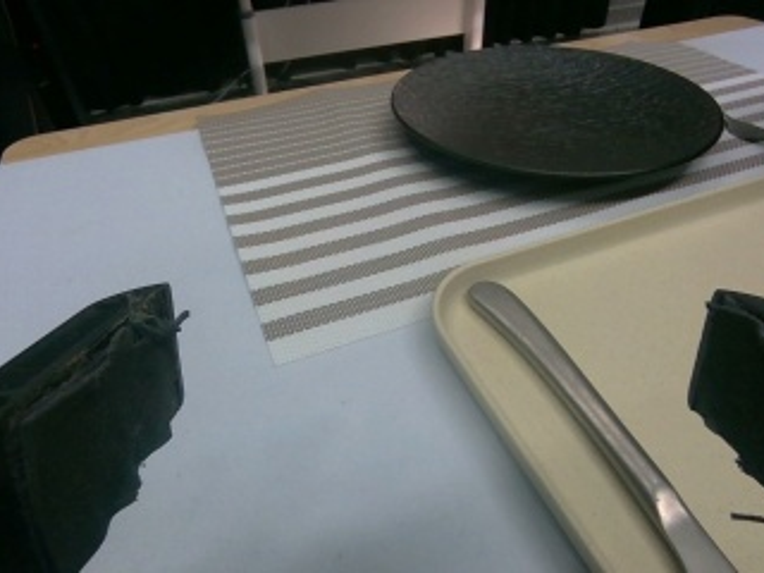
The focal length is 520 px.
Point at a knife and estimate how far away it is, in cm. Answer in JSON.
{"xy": [540, 340], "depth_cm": 20.4}
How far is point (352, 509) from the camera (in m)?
0.16
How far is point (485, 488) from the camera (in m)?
0.17
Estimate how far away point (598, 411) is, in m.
0.18
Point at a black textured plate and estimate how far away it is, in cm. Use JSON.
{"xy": [535, 111], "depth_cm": 36.2}
